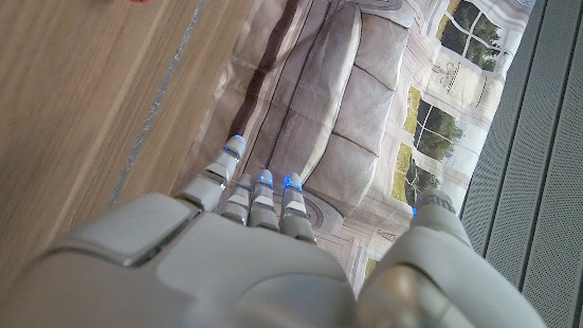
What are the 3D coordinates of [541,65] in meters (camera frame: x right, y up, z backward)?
(1.532, 0.560, -1.466)

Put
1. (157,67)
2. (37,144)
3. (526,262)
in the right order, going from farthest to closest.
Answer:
(526,262), (157,67), (37,144)

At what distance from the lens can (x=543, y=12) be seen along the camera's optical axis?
1556 millimetres

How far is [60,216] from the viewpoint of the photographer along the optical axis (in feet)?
0.740

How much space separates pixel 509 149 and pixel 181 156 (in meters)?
1.784

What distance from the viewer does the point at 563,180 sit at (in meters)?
1.157

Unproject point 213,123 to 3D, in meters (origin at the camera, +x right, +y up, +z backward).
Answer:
(-0.194, 0.093, -0.584)

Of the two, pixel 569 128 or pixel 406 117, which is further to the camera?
pixel 569 128

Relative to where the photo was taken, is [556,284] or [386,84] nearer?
[386,84]

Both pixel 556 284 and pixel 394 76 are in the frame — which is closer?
pixel 394 76

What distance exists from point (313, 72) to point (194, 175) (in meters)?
0.382

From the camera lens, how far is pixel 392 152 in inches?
25.47

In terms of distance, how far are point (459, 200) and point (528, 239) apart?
0.813 meters

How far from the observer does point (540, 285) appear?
1053 millimetres

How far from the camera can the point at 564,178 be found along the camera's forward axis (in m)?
1.158

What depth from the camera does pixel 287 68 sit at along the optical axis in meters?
0.613

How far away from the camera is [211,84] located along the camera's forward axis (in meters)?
0.545

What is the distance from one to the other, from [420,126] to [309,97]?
1.325 feet

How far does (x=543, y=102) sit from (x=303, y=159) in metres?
1.691

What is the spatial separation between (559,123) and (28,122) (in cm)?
200.5

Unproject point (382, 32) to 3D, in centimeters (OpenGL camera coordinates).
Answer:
(25.5, 34.0, -67.0)

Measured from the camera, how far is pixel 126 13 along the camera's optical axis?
21.3 centimetres

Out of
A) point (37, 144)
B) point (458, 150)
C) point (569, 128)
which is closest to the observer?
point (37, 144)
